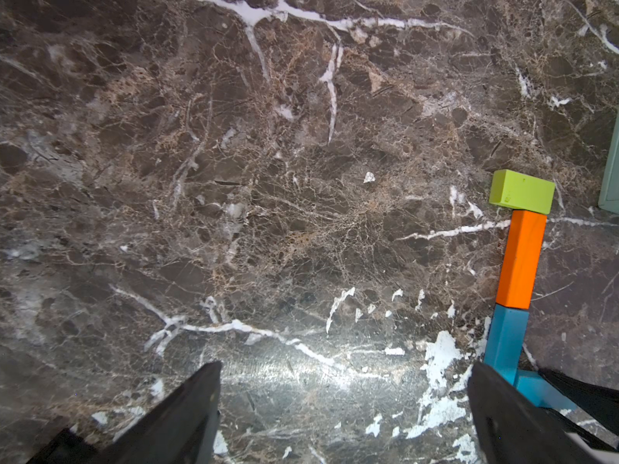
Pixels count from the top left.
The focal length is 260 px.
Do I correct left or right to get aligned with the teal blue block located at (509,319)?
Answer: right
Forward gap along the tool axis between gripper tips and the orange block located at (527,223)? Use inches. Roughly is fine. Digits only.
Answer: 7
how far away is the teal blue block located at (509,319) from the camera in this shot
Use inches. Roughly is fine. Digits only.
Answer: 10
